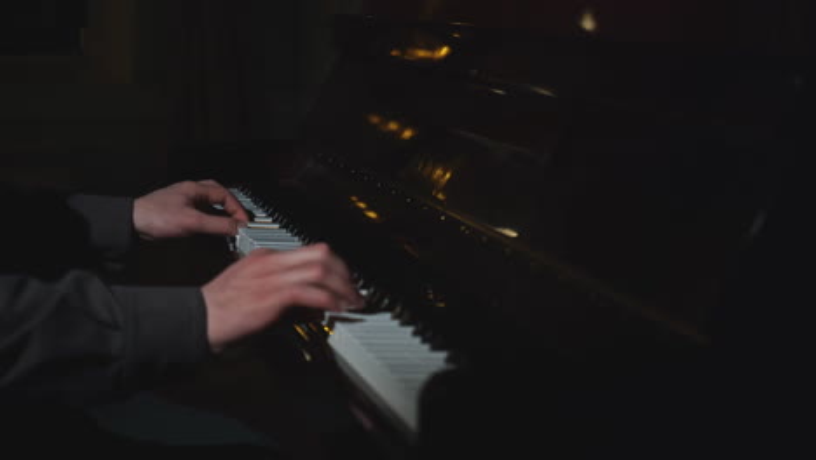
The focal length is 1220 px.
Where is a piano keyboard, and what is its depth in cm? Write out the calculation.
Location: (360, 335)
Opposite edges: (231, 190), (417, 431)
Span in the image = √((417 - 231)² + (431 - 190)²) = 304 px
Real span ≈ 48.0 cm
Depth = focal length · real span / span in the image = 1220 · 48.0 / 304 = 192.6 cm
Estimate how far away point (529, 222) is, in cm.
223.8
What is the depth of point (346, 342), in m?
1.988
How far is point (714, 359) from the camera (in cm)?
176.2
